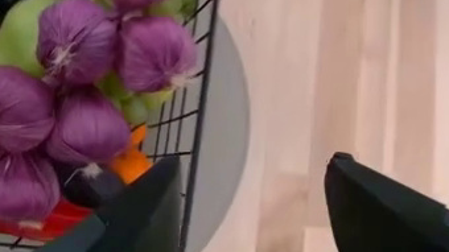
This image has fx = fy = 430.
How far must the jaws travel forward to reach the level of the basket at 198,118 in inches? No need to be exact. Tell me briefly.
Something like 7 inches.

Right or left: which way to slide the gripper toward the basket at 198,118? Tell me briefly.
Looks like left.

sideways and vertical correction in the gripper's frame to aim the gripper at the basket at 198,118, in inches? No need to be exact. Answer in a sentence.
It's 1 inch to the left and 2 inches down.

